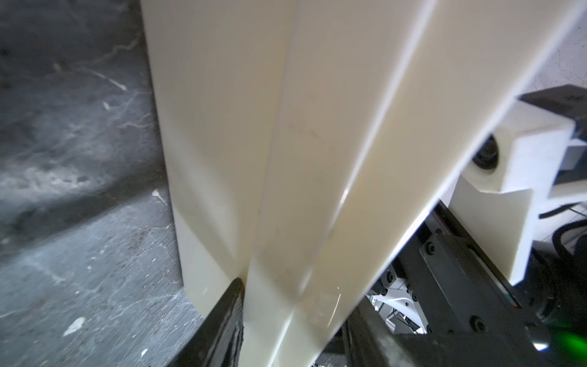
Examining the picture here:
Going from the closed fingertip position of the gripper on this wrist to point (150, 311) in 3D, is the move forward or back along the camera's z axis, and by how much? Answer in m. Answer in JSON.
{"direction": "forward", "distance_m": 0.031}

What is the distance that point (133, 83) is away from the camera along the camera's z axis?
69 millimetres

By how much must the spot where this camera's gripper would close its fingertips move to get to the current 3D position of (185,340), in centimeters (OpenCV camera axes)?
(-9.3, 8.4, 8.3)

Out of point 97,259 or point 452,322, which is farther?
point 452,322

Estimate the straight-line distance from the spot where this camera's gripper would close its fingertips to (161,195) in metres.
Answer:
0.075

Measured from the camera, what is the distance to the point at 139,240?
9.8 centimetres

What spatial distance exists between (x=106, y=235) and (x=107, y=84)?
0.187 ft

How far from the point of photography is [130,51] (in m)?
0.064

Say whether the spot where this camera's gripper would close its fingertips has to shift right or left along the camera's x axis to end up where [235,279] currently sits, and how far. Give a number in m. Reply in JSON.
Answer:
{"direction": "left", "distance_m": 0.025}

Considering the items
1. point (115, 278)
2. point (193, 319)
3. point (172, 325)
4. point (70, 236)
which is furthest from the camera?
point (193, 319)

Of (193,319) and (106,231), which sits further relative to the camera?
(193,319)

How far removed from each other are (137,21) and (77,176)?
50mm

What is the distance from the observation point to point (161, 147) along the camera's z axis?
8.6 centimetres

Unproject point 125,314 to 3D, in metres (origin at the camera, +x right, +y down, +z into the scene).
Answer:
(-0.091, 0.071, 0.111)

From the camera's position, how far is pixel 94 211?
0.076m

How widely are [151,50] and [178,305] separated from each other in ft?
0.507

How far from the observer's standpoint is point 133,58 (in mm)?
66

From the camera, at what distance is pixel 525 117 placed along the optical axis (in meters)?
0.079

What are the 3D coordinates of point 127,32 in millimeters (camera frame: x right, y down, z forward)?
(-50, -41, 62)

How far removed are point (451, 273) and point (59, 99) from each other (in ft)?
0.568

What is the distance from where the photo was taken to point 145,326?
5.05 inches

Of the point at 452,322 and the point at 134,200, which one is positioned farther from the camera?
the point at 452,322

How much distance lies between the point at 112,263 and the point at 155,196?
0.108 feet

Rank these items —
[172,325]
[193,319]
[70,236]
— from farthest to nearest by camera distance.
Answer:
[193,319] > [172,325] > [70,236]

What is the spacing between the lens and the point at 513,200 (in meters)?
0.094

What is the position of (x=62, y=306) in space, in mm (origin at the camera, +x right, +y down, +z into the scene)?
(-92, 49, 82)

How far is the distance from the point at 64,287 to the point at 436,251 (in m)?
0.177
